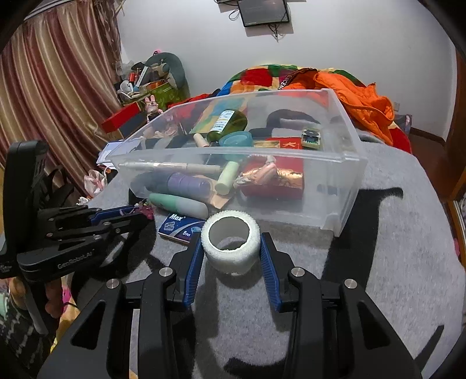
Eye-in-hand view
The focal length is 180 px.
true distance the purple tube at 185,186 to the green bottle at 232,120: 12.0 cm
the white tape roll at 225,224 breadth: 3.7 cm
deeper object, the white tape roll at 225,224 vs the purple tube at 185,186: The purple tube
